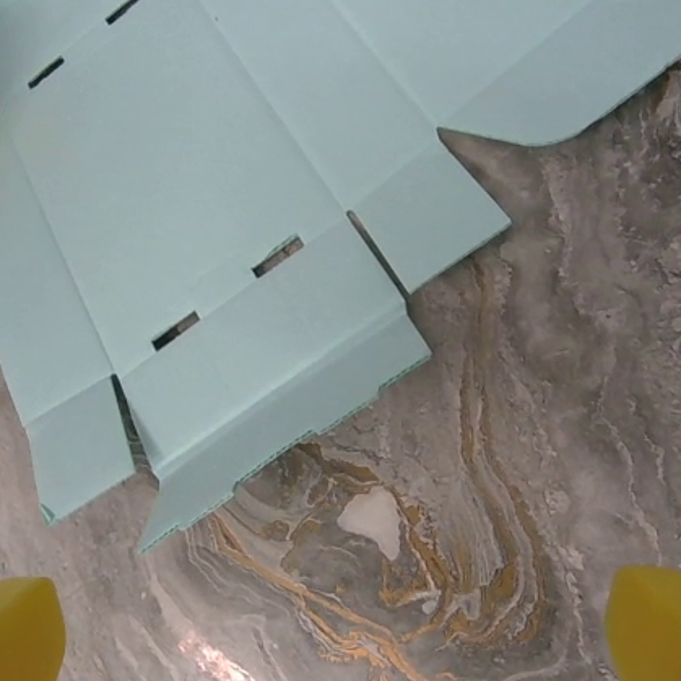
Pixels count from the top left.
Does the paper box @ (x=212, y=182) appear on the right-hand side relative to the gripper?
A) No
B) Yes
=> A
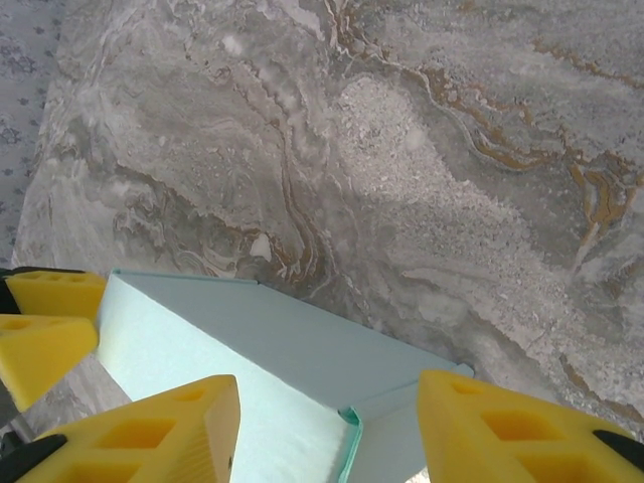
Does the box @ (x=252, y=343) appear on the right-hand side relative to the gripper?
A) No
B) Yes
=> A
